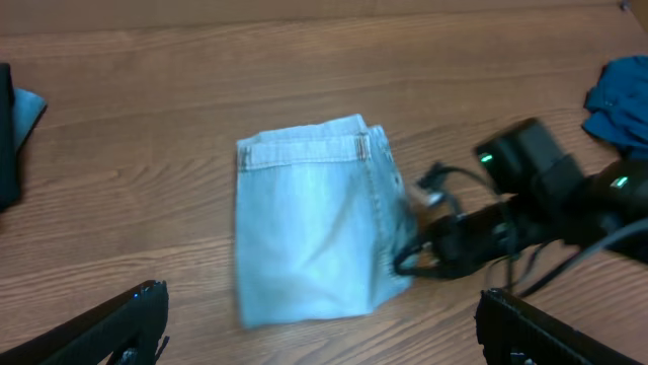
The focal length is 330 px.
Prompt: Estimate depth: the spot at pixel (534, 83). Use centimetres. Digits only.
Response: 65.7

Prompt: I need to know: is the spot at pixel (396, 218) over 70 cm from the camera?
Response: No

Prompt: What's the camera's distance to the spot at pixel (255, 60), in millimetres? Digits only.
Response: 566

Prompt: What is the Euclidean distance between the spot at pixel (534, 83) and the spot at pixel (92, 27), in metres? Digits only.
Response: 0.812

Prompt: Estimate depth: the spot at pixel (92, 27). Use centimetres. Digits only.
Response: 53.0

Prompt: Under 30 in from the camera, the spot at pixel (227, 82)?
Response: Yes

